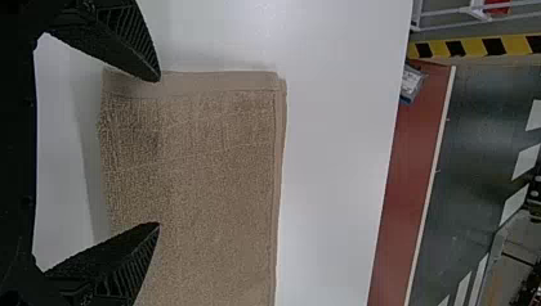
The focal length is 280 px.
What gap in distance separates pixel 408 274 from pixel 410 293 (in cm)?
28.6

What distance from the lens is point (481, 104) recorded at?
10.290 feet

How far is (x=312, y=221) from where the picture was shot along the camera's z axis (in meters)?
0.36

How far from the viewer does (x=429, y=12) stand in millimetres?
1634

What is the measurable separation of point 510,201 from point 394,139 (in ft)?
16.55

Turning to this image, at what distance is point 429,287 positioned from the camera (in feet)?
10.87

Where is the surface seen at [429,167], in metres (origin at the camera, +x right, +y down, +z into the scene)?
(1.503, 0.140, 2.621)

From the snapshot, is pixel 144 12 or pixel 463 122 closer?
pixel 144 12

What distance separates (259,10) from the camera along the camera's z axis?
0.25m

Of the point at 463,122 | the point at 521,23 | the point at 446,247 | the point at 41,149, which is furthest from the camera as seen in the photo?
the point at 446,247

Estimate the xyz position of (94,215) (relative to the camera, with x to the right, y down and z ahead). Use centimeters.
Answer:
(-12.9, 4.6, 20.2)

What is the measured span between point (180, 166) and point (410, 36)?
207.5 centimetres

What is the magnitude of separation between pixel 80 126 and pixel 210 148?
0.10 metres

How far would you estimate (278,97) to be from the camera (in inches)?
11.00

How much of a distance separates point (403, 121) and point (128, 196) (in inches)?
88.63

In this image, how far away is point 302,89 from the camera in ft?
0.98

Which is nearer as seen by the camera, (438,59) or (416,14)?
(416,14)

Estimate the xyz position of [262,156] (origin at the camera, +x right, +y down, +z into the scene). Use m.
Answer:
(-0.008, 0.003, 0.283)

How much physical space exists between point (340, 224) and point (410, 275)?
9.954ft

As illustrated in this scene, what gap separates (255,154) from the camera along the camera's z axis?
0.28 m

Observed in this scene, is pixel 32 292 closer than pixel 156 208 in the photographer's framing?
Yes

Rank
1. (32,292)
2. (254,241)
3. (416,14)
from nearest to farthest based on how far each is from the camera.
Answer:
1. (32,292)
2. (254,241)
3. (416,14)

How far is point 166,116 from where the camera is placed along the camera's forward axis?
21.5 cm
